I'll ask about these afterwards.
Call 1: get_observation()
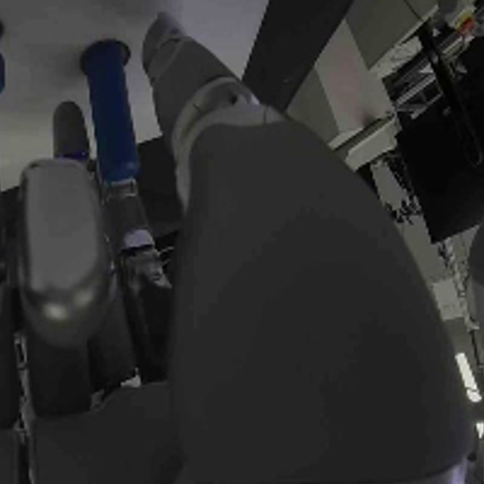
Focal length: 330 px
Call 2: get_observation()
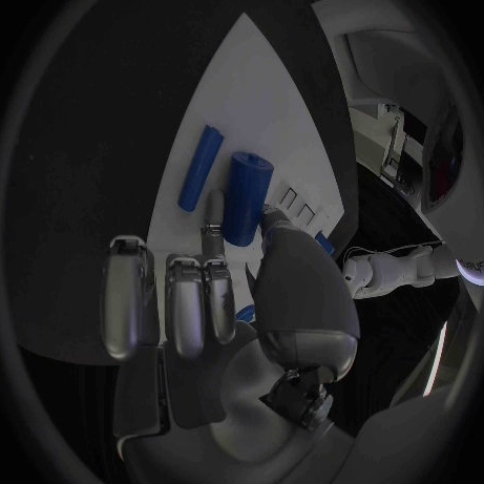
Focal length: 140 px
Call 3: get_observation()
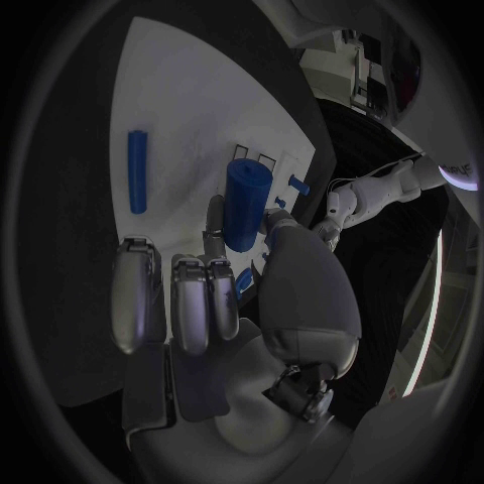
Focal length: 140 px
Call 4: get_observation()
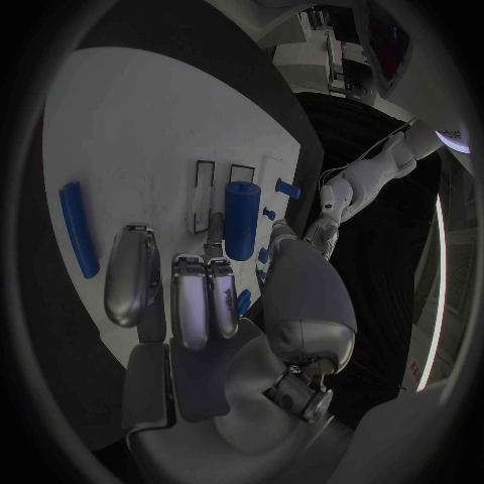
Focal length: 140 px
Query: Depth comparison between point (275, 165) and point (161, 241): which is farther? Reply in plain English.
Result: When point (275, 165) and point (161, 241) are compared by camera distance, the farther is point (275, 165).
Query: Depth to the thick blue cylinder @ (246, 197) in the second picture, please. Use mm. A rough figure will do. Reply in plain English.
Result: Looking through the camera, the thick blue cylinder @ (246, 197) in the second picture is about 104mm away.
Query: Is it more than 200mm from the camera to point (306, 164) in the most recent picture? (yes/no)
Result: yes
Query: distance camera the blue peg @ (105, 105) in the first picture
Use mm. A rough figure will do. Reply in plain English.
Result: The z-distance from the camera to the blue peg @ (105, 105) in the first picture is 110mm.
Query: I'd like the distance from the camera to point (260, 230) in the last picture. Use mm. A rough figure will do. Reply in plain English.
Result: From the lens, point (260, 230) in the last picture is about 251mm away.
